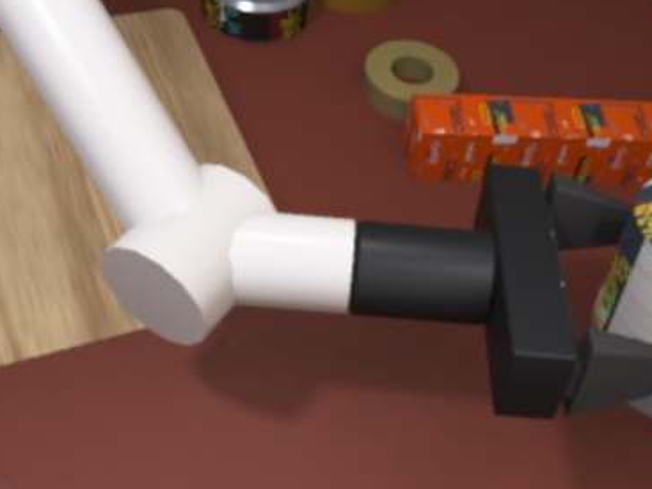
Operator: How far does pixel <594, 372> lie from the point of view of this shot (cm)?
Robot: approx. 34.8 cm
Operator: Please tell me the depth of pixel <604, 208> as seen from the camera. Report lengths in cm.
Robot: approx. 42.8 cm
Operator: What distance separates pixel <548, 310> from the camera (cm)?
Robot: approx. 35.8 cm
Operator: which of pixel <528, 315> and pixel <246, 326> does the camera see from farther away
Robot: pixel <246, 326>
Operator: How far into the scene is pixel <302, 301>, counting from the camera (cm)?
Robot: approx. 38.6 cm
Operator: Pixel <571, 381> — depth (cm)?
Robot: approx. 35.3 cm
